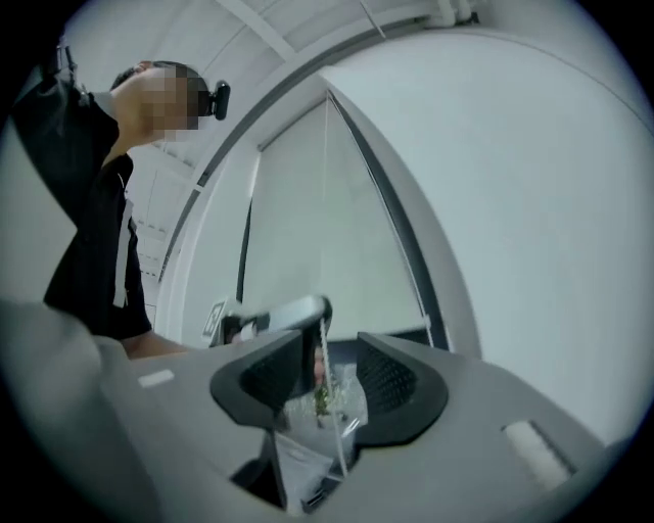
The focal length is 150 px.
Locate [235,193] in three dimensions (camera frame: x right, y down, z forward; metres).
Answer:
(-0.583, -0.405, 0.817)

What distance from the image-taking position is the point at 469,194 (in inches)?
4.24

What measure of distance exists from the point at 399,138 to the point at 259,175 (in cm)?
108.7

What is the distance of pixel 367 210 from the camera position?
43.9cm

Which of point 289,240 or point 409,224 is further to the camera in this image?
point 289,240

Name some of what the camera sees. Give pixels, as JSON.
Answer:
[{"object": "slack chain", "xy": [331, 409]}]

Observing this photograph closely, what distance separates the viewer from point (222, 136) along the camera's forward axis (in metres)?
1.02

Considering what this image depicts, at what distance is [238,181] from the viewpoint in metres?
0.86

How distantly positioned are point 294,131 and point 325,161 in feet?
2.00

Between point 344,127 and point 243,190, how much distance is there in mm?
710

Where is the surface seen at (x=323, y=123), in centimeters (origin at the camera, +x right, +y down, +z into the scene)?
(-4.4, -80.6, 73.6)

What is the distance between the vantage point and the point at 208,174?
1439 millimetres

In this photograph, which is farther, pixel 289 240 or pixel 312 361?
pixel 289 240

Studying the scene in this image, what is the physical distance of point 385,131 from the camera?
6.72 inches

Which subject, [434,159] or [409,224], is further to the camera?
[409,224]

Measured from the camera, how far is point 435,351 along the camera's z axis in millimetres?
65

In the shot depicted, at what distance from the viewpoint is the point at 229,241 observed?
2.319 feet

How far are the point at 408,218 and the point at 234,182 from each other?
1.01 m
